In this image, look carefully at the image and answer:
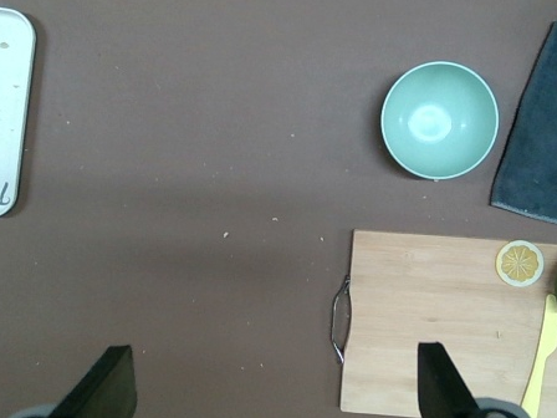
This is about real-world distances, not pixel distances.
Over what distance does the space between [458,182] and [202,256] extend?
0.337 m

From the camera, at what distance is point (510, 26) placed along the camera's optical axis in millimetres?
553

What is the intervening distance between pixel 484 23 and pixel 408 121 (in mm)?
153

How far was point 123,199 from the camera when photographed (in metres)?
0.629

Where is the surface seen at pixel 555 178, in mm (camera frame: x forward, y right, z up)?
(568, 341, 37)

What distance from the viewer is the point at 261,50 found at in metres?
0.586

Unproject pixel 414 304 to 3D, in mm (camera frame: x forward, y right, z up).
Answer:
(600, 170, -118)

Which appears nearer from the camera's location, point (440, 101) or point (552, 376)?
point (440, 101)

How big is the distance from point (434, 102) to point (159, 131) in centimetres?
34.2

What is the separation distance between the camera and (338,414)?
2.103ft

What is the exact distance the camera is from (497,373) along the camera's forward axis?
602 millimetres

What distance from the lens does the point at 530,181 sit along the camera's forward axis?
572mm

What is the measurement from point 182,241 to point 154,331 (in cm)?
12.5

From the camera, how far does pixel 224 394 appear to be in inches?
25.71

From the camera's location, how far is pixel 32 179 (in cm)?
63.7

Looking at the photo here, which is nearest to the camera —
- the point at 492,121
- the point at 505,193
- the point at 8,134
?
the point at 492,121

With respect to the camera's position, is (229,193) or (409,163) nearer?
(409,163)

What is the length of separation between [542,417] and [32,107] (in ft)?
2.491

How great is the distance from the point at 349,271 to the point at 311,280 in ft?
0.167

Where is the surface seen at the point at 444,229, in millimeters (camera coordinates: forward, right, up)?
(596, 209, -26)

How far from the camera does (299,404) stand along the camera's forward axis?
25.39 inches

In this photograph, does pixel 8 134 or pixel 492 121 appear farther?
pixel 8 134

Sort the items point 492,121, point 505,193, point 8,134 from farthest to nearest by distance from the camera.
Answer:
1. point 8,134
2. point 505,193
3. point 492,121
